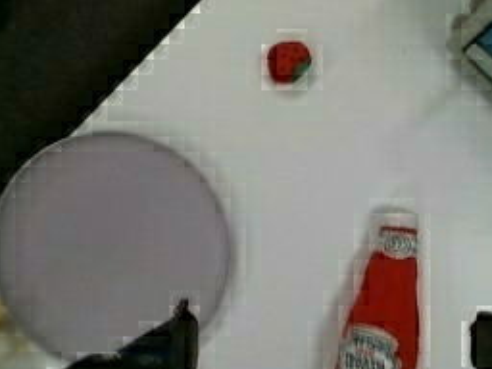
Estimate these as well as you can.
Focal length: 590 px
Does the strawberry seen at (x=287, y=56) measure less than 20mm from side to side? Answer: no
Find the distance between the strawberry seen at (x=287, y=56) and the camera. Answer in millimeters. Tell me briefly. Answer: The depth is 529mm.
